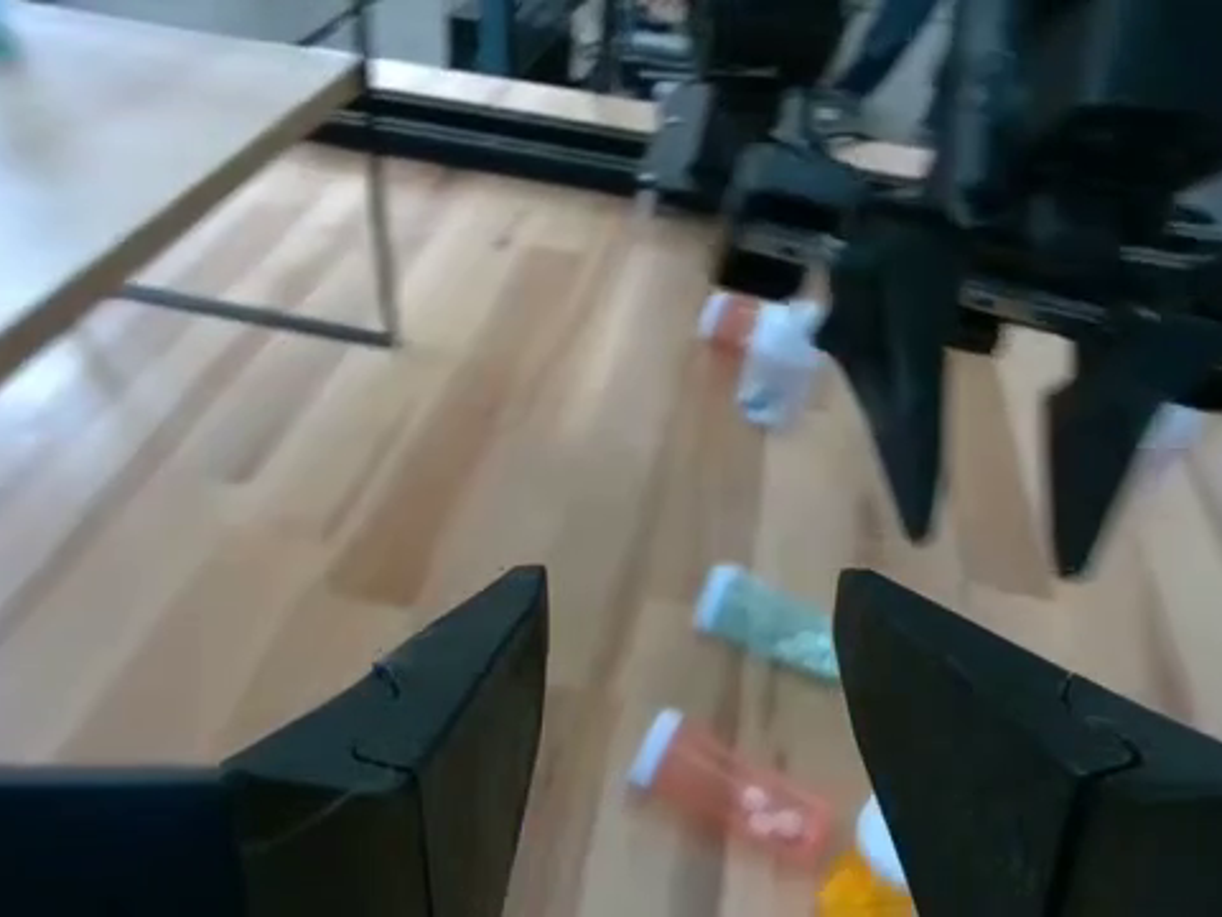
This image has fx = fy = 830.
What is the length of the orange bottle at pixel (x=731, y=798) at its widest or tallest, whichever is longer?
1) 2.6 inches 2) 4.6 inches
1
How wide is the orange bottle at pixel (x=731, y=798), for grasping purposes?
1) 1.0 inches 2) 0.5 inches 3) 2.9 inches 4) 1.7 inches
1
If I'm looking through this camera, how far away is the orange bottle at pixel (x=731, y=798)?
1) 15.6 inches 2) 11.0 inches
2
